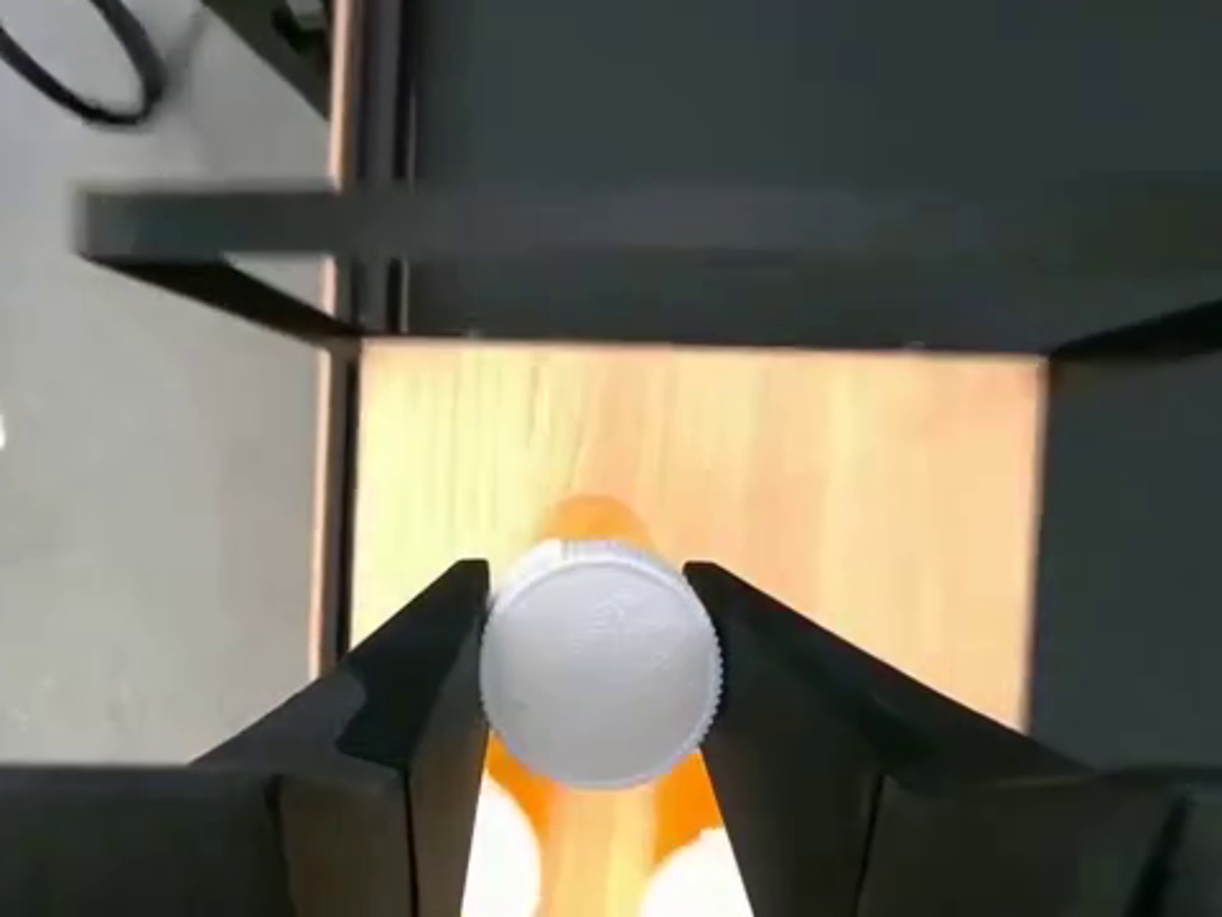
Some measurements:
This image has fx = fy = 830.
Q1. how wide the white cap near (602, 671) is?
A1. 2.4 cm.

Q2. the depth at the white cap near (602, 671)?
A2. 8.4 cm.

